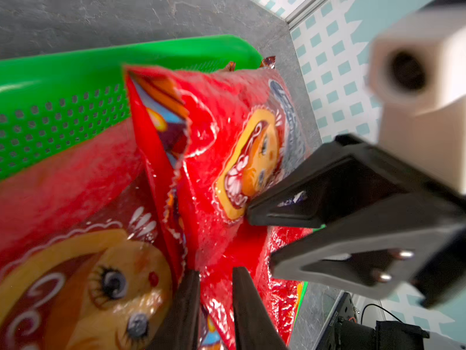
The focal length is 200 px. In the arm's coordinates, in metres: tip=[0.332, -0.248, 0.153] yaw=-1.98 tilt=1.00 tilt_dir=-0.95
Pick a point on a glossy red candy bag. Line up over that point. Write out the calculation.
Glossy red candy bag: at (238, 150)
Spot straight below the gripper: (203, 278)
Gap right in the image ~ 0.005 m
Gap up in the image ~ 0.060 m
Image right, in the arm's axes = (cos(yaw), sin(yaw)) = (cos(-1.98), sin(-1.98)) = (-0.398, -0.917)
Image up, in the arm's axes = (-sin(yaw), cos(yaw)) = (0.917, -0.398)
Move = gap right * image right + gap up * image up = 0.005 * (-0.398, -0.917) + 0.060 * (0.917, -0.398) = (0.053, -0.028) m
Target = tip + move = (0.332, -0.248) + (0.053, -0.028) = (0.385, -0.276) m
Length of the move = sqrt(0.053**2 + (-0.028)**2) = 0.060 m
Already lined up (within 0.02 m)? 0.060 >= 0.02, so no
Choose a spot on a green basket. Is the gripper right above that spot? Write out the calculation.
Green basket: at (13, 111)
Spot straight below the gripper: (203, 278)
Gap right in the image ~ -0.095 m
Gap up in the image ~ 0.078 m
Image right, in the arm's axes = (cos(yaw), sin(yaw)) = (cos(-1.98), sin(-1.98)) = (-0.398, -0.917)
Image up, in the arm's axes = (-sin(yaw), cos(yaw)) = (0.917, -0.398)
Move = gap right * image right + gap up * image up = -0.095 * (-0.398, -0.917) + 0.078 * (0.917, -0.398) = (0.109, 0.056) m
Target = tip + move = (0.332, -0.248) + (0.109, 0.056) = (0.441, -0.192) m
Length of the move = sqrt(0.109**2 + 0.056**2) = 0.123 m
Lined up (within 0.02 m)? 0.123 >= 0.02, so no
